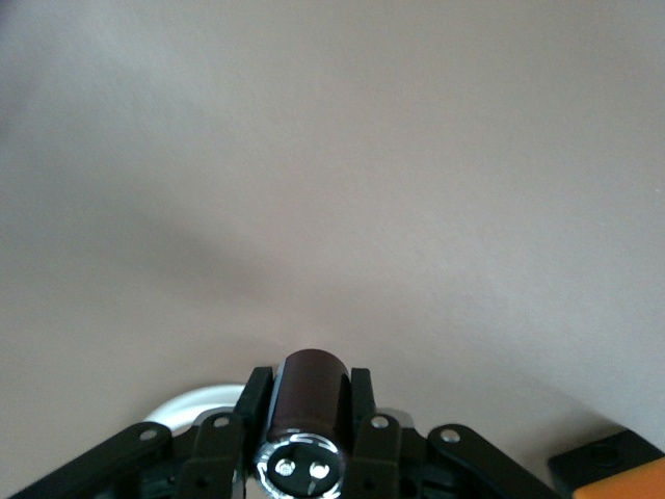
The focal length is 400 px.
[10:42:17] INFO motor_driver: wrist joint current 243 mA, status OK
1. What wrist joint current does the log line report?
243 mA
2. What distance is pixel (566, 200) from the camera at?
~26.2 cm
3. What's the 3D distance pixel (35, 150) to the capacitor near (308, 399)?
~23.1 cm
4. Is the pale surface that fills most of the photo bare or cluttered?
Mostly bare
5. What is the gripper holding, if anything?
It is holding a dark brown cylinder with two metal terminals on its end, which looks like a capacitor.
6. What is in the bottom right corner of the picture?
An orange and black block-like part
